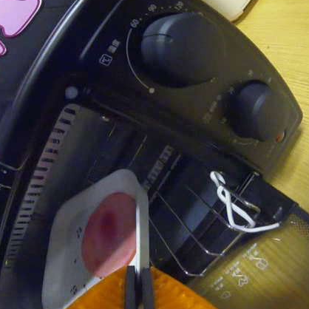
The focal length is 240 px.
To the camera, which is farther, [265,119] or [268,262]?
[268,262]

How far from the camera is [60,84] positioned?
0.085 meters

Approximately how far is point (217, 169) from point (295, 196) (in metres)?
0.085

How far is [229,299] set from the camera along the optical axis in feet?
0.569

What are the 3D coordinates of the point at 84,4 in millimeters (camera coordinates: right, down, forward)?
(-26, -68, 74)

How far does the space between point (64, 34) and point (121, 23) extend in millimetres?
23

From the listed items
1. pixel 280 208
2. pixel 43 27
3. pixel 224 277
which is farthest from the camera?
pixel 43 27

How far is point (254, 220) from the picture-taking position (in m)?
0.154

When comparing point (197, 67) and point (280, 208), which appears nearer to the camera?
point (197, 67)

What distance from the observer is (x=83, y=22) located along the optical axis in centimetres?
7.7

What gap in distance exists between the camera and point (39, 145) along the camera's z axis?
3.72 inches

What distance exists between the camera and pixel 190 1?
8.9 centimetres

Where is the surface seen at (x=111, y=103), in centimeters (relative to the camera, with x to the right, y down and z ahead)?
(-1.8, -2.4, 9.7)

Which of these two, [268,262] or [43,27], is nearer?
[268,262]

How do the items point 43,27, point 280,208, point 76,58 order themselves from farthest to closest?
point 43,27 → point 280,208 → point 76,58

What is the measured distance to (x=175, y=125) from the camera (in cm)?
11.6

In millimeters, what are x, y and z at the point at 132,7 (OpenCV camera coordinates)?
(-8, -69, 81)

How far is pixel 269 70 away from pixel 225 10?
244 mm

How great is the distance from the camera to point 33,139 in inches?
3.52

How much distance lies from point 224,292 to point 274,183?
12.2cm

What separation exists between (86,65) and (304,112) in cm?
19.4

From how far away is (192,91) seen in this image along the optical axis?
0.363 feet
